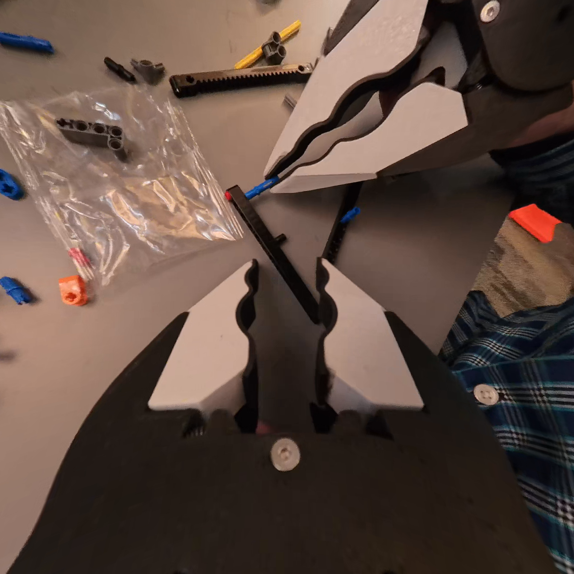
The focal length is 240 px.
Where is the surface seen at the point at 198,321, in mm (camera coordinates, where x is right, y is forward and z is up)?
(-32, 89, -13)

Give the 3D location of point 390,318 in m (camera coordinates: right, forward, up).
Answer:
(0.039, 0.090, -0.012)

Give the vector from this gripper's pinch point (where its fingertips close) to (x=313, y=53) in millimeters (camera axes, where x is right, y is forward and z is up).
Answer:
(20, 38, 168)

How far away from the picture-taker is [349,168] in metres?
0.127

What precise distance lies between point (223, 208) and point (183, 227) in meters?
0.028

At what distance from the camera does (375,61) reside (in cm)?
10.8

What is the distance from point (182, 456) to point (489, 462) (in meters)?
0.065

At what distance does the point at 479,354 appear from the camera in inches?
6.11

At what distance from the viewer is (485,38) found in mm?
92

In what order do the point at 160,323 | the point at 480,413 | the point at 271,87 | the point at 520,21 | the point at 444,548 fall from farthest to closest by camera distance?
1. the point at 271,87
2. the point at 160,323
3. the point at 520,21
4. the point at 480,413
5. the point at 444,548

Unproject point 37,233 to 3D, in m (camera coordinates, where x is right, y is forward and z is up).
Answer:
(-0.130, 0.125, 0.028)

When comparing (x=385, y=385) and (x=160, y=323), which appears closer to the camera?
(x=385, y=385)

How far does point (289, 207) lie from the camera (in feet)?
0.550

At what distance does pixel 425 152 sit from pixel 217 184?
118 millimetres

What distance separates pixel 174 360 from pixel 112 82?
0.177m

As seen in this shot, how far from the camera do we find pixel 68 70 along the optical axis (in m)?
0.139

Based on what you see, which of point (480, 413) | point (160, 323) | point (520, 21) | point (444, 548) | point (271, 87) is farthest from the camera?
point (271, 87)

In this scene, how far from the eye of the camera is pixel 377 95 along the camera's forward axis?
0.200m

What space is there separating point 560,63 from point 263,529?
16.7cm

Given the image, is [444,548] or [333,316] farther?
[333,316]

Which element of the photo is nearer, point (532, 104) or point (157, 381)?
point (157, 381)

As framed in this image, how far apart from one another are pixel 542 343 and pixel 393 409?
0.153 m

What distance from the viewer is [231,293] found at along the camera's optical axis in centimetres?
10.3

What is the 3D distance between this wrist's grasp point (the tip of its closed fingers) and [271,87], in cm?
13.2

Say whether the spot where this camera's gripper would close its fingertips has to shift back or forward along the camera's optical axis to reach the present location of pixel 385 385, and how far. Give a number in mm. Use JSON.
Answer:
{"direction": "back", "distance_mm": 85}

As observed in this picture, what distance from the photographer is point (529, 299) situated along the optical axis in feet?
4.094

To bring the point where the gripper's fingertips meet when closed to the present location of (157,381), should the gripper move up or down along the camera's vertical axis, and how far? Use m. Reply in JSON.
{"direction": "down", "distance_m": 0.042}
